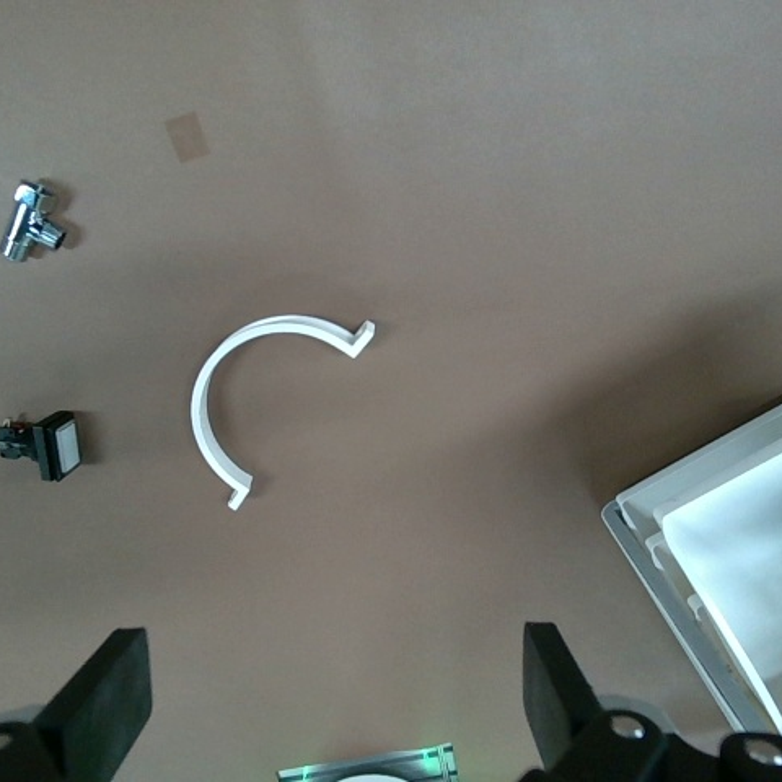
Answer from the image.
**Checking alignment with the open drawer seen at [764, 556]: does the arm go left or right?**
right

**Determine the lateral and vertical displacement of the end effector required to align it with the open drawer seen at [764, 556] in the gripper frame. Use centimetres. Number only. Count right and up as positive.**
(27.6, -7.0)

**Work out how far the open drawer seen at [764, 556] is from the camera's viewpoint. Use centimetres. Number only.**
43.2

